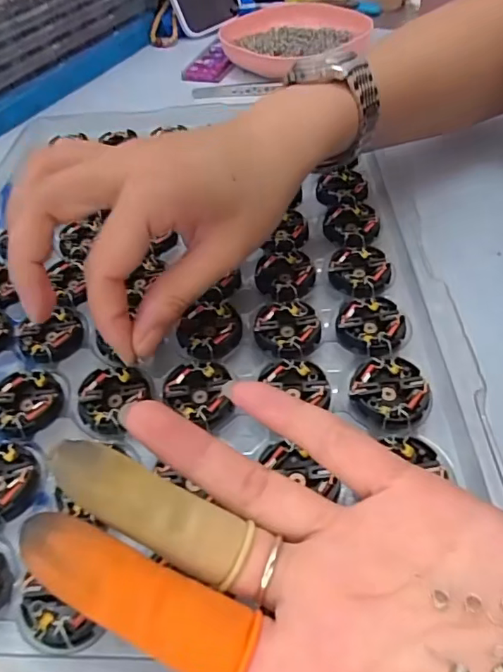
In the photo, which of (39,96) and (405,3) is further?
(405,3)

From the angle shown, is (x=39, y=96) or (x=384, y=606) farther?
(x=39, y=96)

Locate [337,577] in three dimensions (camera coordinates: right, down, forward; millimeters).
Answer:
(22, 62, 142)

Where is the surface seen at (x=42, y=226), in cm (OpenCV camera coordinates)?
(-8.1, -4.3, 19.3)

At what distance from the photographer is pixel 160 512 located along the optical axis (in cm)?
14.6

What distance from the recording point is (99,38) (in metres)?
0.495

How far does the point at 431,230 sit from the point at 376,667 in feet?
0.779

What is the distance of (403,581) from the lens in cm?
14.3

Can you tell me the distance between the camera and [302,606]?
0.139m

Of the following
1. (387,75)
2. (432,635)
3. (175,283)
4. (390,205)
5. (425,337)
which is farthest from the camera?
(390,205)

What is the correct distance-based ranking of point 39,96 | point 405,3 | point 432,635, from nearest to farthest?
point 432,635 → point 39,96 → point 405,3

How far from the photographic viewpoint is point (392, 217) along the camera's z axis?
31.2 centimetres

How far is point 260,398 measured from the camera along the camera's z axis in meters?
0.170

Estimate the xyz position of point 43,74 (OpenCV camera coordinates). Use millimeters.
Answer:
(-195, -244, 449)

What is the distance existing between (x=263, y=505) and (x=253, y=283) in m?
0.142

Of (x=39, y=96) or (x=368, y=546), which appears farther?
(x=39, y=96)

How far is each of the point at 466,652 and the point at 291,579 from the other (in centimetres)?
4.3

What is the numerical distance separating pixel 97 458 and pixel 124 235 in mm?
88

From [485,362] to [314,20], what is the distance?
434 millimetres

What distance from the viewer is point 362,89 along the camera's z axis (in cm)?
25.0

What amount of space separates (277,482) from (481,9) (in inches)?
11.92

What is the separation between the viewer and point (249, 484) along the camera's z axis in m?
0.162

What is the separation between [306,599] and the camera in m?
0.140
